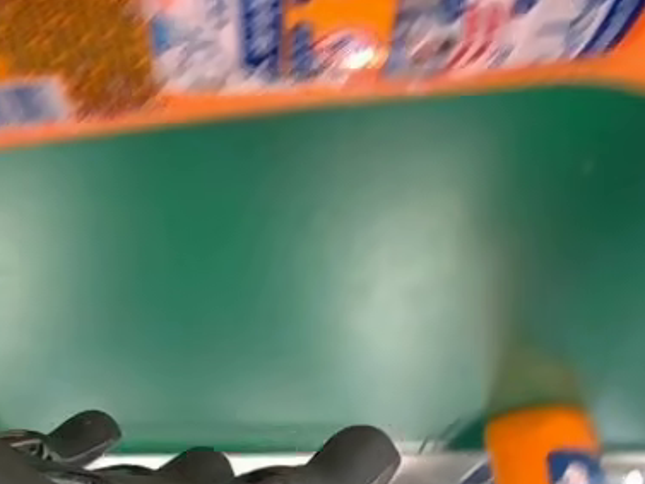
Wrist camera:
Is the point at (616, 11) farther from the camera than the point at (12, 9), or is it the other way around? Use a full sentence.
Between the point at (616, 11) and the point at (12, 9), the one lying at greater depth is the point at (616, 11).
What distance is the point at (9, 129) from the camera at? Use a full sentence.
In camera coordinates, the point at (9, 129) has a depth of 15 centimetres.
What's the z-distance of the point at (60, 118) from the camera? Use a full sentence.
The range from the camera to the point at (60, 118) is 15 centimetres.
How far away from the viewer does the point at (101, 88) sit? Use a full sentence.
The point at (101, 88) sits 15 centimetres from the camera.
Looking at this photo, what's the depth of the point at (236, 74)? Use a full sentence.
The point at (236, 74) appears at a camera distance of 16 centimetres.
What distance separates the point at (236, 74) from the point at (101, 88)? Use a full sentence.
Between the point at (236, 74) and the point at (101, 88), the distance is 3 centimetres.
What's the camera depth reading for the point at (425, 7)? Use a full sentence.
The estimated depth of the point at (425, 7) from the camera is 15 centimetres.
